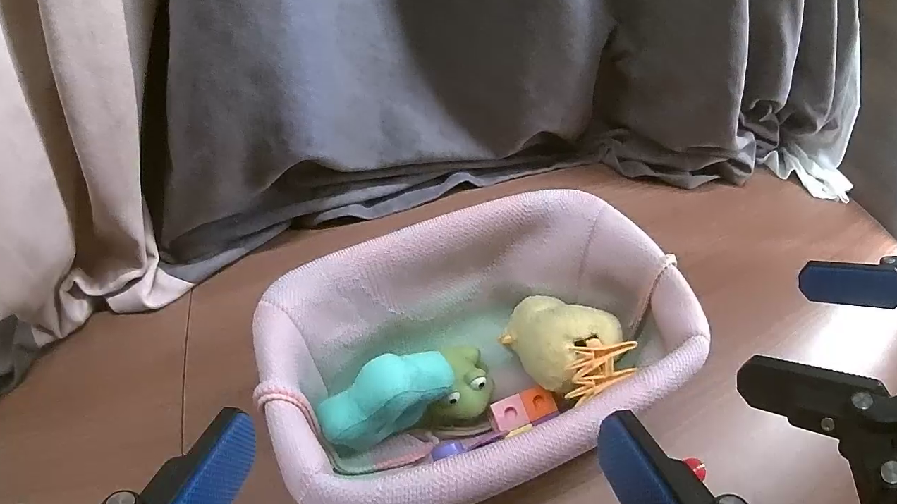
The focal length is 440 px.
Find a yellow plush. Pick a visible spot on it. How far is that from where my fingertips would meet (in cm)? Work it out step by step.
Where the fingertips would meet: pixel (424, 403), depth ≈ 13.1 cm
Yellow plush: pixel (566, 348), depth ≈ 22.5 cm
Ahead = object depth − fingertip depth = 22.5 − 13.1 = 9.4 cm
Right of the fingertips ≈ 7.7 cm
Down from the fingertips ≈ -0.3 cm
Total distance = √(ahead² + right² + down²) = √(9.4² + 7.7² + (-0.3)²) = 12.2 cm
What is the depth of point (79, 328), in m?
0.39
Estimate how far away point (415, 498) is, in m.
0.16
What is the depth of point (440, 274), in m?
0.27
